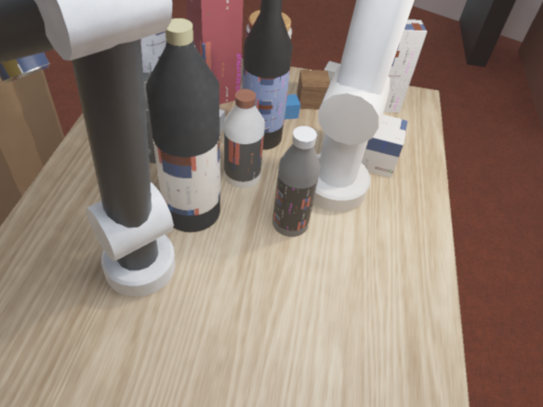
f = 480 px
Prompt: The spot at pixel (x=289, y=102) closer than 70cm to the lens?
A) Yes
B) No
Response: B) No

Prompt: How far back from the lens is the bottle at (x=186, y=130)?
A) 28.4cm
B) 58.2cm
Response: B) 58.2cm

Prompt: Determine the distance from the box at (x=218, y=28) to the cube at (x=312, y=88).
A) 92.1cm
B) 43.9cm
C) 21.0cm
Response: C) 21.0cm

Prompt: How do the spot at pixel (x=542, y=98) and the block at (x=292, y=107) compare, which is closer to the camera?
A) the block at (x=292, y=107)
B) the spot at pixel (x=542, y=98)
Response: A) the block at (x=292, y=107)

